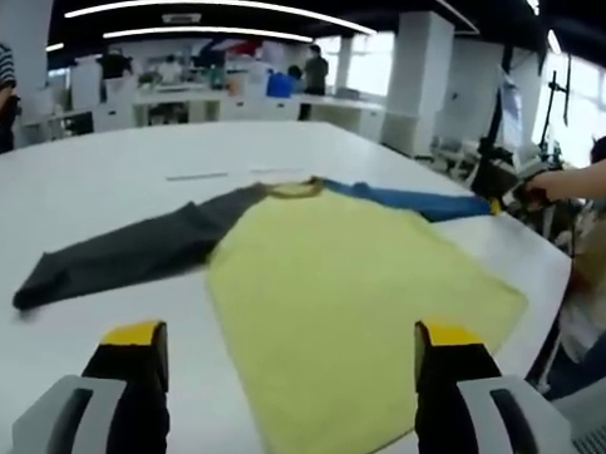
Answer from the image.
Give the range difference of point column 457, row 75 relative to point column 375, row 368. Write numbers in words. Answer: One hundred thirty-five inches
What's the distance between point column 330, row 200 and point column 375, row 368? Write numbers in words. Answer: Thirteen inches
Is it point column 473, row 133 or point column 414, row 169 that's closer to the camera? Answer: Point column 414, row 169
